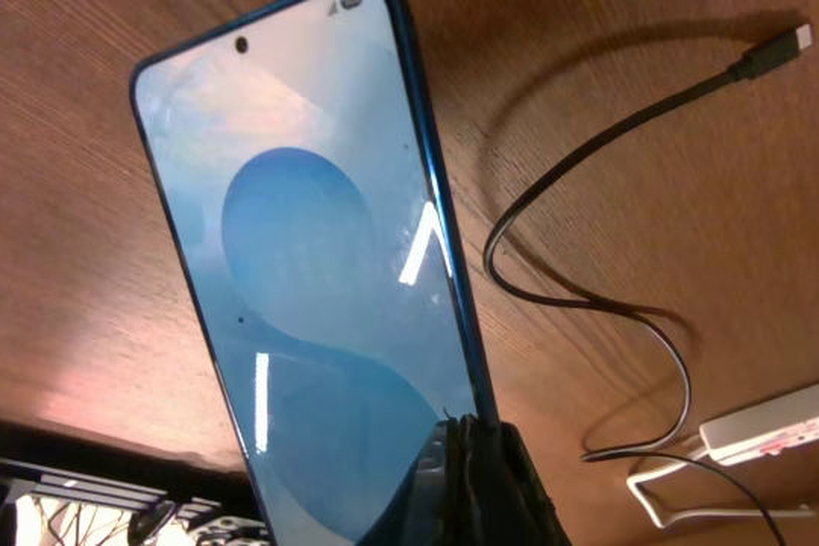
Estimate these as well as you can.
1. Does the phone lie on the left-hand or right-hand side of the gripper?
left
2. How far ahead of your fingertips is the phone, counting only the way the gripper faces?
35mm
